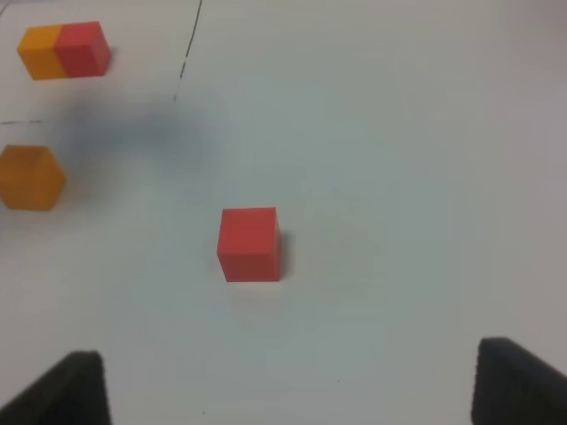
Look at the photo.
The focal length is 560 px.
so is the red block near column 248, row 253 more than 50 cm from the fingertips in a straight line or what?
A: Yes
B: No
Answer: B
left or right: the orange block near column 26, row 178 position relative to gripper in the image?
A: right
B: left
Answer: B
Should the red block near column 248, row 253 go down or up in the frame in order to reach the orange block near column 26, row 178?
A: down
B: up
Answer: B
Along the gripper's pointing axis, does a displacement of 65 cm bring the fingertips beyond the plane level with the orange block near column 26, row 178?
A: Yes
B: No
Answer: A
